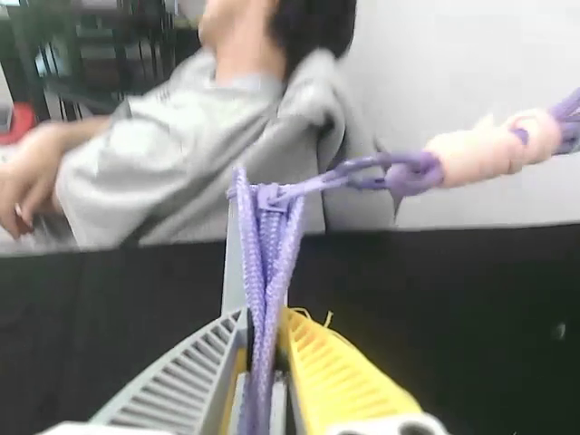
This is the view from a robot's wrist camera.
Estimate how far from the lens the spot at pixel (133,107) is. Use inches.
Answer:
Depth: 21.6 in.
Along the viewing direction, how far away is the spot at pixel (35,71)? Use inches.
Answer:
Close to 54.8 in.
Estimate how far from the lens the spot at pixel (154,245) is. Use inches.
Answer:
Estimated at 18.6 in.
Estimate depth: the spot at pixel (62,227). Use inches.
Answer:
About 22.1 in.
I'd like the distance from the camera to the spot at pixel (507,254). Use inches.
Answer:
That's 20.5 in.
